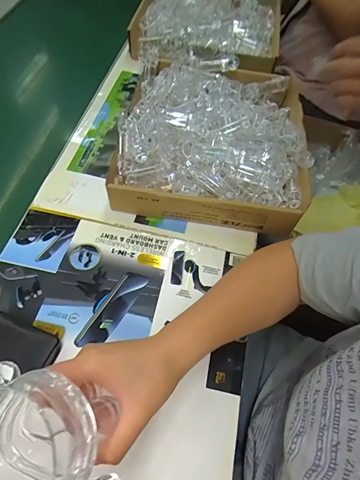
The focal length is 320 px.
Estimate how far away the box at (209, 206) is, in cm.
51.5
